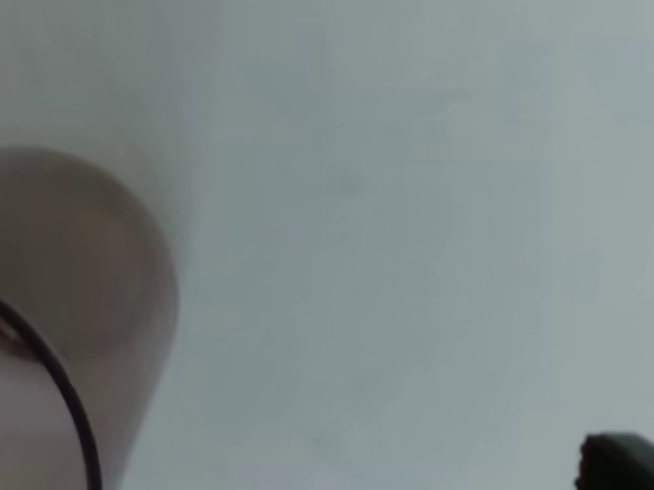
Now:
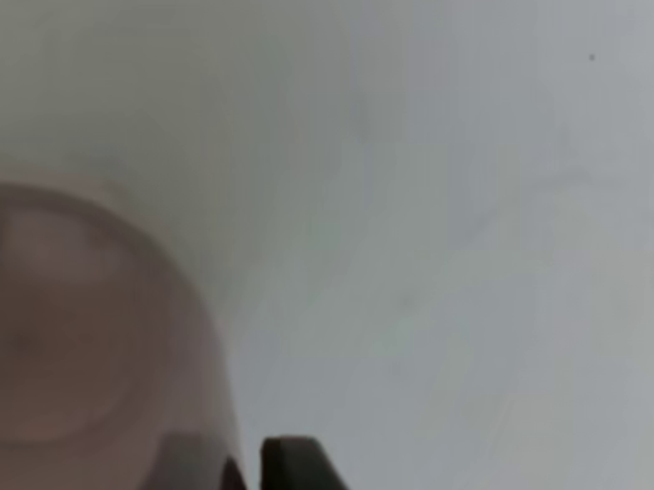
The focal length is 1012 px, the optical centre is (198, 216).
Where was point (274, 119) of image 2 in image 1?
[282, 45]
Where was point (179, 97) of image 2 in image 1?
[212, 30]
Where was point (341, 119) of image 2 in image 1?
[331, 44]
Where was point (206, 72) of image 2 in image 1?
[232, 11]
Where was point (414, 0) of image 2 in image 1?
out of view
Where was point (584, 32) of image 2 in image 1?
out of view
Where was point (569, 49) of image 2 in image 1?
out of view
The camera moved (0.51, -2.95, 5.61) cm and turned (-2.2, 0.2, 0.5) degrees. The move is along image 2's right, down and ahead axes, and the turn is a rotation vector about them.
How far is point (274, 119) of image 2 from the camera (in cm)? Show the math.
Match in image 1: (282, 45)
Lens distortion: small
Corrected for the turn = (282, 45) rotated by (2.2, -0.2, -0.5) degrees = (277, 4)
Disparity in y = 4 − 119 = -115 px
Pixels from centre = 4 − 216 = -212 px
Depth = (focal length × move down − pixels from centre × move ahead) ÷ disparity = (1012 × (-2.95) − (-212) × 5.61) ÷ (-115) = (-2985.4 − (-1189.32)) ÷ (-115) = -1796.08 ÷ (-115) = 15.6 cm
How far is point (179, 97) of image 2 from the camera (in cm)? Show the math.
Match in image 1: (212, 30)
Lens distortion: small
Corrected for the turn = (212, 30) rotated by (2.2, -0.2, -0.5) degrees = (207, -11)
Disparity in y = -11 − 97 = -108 px
Pixels from centre = -11 − 216 = -227 px
Depth = (focal length × move down − pixels from centre × move ahead) ÷ disparity = (1012 × (-2.95) − (-227) × 5.61) ÷ (-108) = (-2985.4 − (-1273.47)) ÷ (-108) = -1711.93 ÷ (-108) = 15.9 cm
